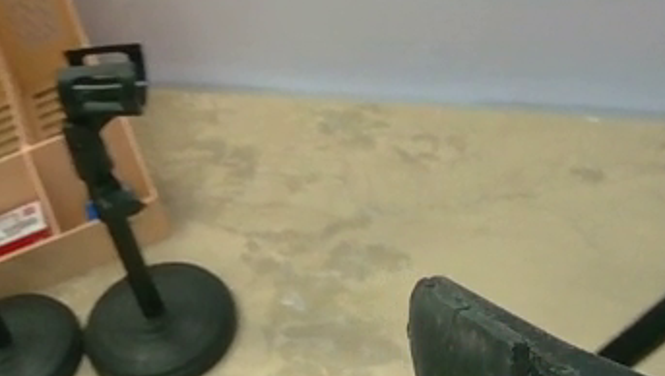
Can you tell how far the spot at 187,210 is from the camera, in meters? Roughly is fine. Somewhere near 0.69 m.
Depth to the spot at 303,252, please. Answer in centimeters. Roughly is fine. Maybe 64 cm.
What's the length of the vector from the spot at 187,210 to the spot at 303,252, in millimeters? ~118 mm
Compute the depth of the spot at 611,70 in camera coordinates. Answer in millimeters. It's about 718 mm away.
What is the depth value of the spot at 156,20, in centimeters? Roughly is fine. 84 cm.
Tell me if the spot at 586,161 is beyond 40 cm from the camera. yes
